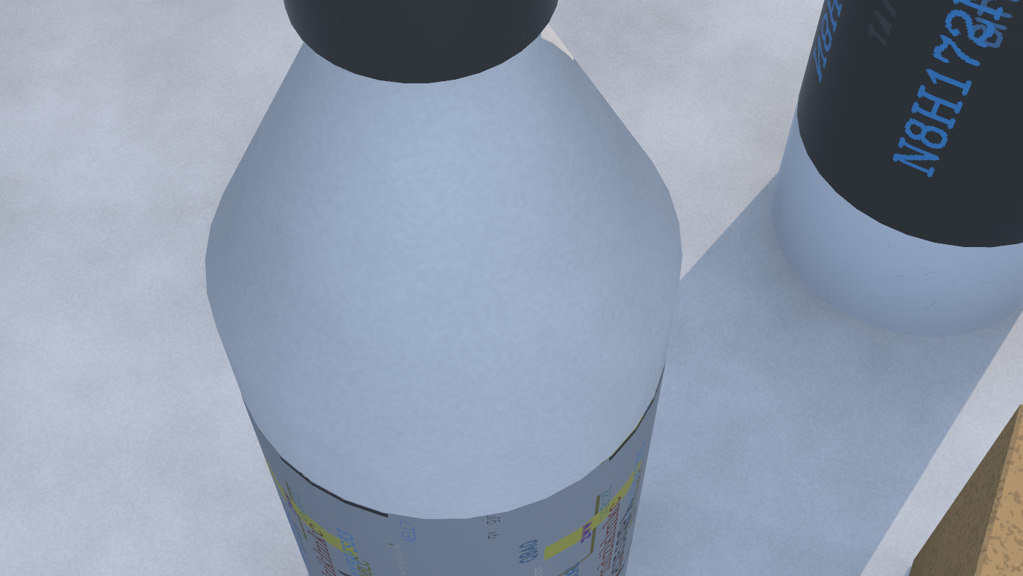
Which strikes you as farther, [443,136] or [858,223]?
[858,223]

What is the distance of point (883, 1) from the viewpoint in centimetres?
25.7

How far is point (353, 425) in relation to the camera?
0.508 ft

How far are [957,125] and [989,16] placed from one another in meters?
0.030

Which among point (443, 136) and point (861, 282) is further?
point (861, 282)

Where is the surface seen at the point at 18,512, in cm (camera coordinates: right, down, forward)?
(-11.9, 5.4, 30.0)

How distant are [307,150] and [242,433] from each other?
0.183 meters

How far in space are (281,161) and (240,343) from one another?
27mm

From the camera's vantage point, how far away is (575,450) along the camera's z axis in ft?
0.544

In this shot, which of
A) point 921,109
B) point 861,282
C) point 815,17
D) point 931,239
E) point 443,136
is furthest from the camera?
point 815,17

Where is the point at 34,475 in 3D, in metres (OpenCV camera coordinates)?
(-0.117, 0.046, 0.306)

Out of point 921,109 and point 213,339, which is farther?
point 213,339

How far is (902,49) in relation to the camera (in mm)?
259

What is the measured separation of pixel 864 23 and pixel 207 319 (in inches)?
7.14

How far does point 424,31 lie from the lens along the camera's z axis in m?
0.120

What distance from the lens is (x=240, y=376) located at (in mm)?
167

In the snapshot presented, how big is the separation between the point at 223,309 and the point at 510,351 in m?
0.040

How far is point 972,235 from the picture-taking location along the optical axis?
0.290 metres

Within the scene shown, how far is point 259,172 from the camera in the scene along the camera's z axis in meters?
0.153

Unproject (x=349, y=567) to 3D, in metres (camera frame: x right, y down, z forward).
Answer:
(-0.026, 0.044, 0.198)

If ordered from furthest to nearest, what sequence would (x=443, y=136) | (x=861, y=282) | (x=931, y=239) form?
(x=861, y=282) > (x=931, y=239) > (x=443, y=136)

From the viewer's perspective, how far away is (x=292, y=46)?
0.388 metres

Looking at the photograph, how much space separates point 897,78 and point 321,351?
163mm
